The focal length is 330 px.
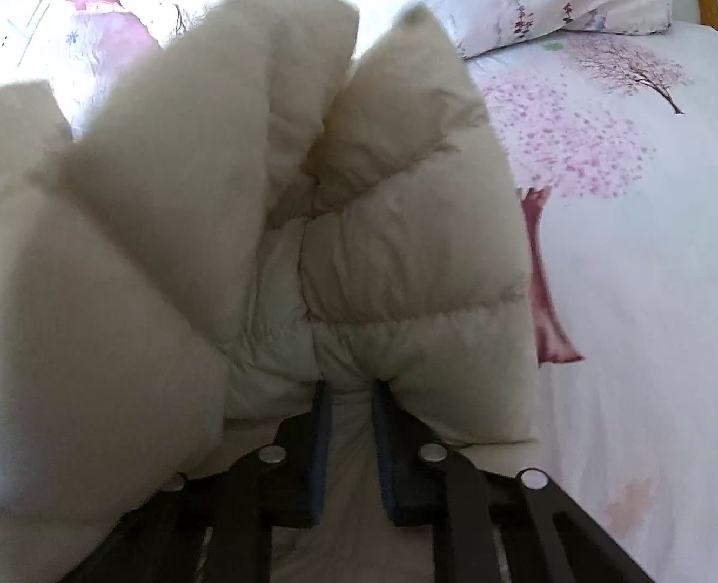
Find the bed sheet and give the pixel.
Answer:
(649, 280)

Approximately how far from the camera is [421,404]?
3.53 inches

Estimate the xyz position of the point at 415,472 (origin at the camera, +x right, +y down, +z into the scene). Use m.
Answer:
(0.013, 0.041, 0.067)

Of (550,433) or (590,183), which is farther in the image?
(590,183)

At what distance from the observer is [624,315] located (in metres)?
0.10

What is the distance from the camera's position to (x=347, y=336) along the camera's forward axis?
96 mm

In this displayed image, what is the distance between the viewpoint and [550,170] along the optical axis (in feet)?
0.47

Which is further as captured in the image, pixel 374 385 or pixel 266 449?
pixel 374 385

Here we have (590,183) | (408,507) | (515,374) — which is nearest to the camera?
(408,507)

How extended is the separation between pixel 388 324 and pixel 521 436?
5.2 cm

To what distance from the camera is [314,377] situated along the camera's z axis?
0.10 metres

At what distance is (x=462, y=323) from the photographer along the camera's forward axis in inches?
3.19

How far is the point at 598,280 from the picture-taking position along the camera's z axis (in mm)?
110

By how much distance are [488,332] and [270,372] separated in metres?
0.07

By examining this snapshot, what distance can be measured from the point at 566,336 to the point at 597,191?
77 mm

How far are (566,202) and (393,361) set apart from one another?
0.384 feet

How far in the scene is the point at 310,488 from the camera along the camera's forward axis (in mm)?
61

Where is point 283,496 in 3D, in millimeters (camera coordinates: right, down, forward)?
(-16, 43, 58)
